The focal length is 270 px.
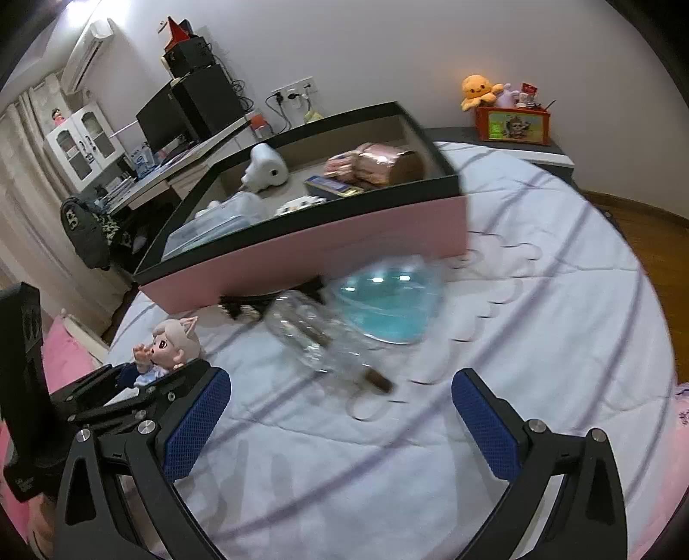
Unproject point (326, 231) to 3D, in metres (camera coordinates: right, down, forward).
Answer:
(-0.008, -0.038, 0.156)

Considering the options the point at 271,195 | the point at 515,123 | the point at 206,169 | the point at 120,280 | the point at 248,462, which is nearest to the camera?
the point at 248,462

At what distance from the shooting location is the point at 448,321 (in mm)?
139

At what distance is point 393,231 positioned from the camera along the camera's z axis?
15.4 cm

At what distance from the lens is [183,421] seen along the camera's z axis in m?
0.068

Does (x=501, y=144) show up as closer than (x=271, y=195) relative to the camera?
No

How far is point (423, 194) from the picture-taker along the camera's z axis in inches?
5.31

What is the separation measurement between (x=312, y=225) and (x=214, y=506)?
0.182 meters

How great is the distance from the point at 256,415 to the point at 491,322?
144mm

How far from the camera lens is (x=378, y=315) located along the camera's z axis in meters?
0.149

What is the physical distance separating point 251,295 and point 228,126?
1296mm

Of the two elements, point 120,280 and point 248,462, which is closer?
point 248,462

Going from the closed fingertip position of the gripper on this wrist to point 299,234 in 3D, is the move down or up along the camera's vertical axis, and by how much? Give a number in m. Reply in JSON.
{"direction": "up", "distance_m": 0.073}

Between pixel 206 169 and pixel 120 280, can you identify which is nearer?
pixel 206 169

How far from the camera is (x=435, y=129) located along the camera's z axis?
101.9 cm

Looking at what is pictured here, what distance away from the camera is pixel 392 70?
2.840 feet

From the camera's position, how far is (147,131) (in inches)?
46.04

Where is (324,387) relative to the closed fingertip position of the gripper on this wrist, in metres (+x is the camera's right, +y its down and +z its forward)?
(-0.009, 0.014, 0.011)

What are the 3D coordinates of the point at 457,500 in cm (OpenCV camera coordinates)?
(5.2, 9.0, 8.2)

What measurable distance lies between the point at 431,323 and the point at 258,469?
127 mm

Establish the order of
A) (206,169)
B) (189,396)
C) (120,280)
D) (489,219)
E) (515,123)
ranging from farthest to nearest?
(120,280)
(206,169)
(515,123)
(489,219)
(189,396)

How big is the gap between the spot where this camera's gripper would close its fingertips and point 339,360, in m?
0.006

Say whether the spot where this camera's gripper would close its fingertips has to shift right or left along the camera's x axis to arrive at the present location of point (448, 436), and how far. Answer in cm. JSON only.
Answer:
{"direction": "right", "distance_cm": 4.9}

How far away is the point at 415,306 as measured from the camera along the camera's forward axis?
14.6cm

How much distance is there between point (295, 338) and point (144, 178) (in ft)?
6.788

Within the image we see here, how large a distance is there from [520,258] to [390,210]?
3.66 inches

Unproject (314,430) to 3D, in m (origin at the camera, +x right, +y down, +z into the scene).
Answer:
(-0.013, 0.071, 0.126)
